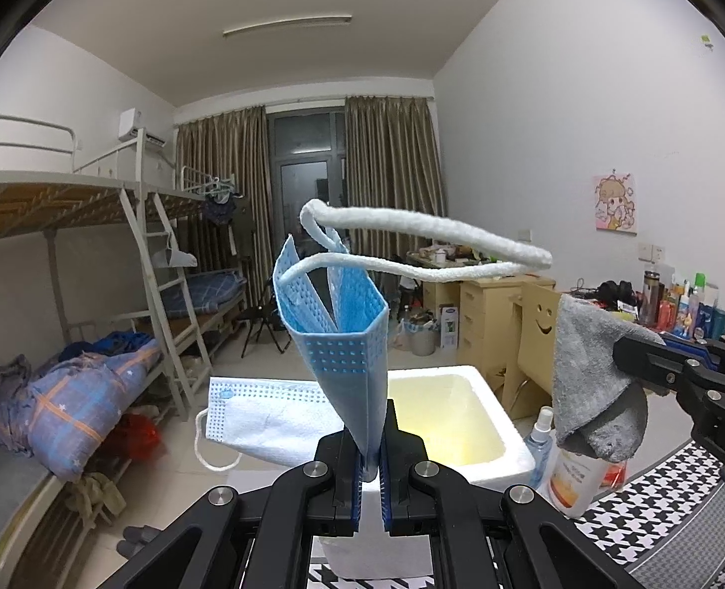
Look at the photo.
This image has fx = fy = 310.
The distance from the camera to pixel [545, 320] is 105.6 centimeters.
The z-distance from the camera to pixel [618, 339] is 11.3 centimeters.
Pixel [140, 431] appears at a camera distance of 116.5 centimeters.
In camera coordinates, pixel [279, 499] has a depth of 6.2 centimeters.
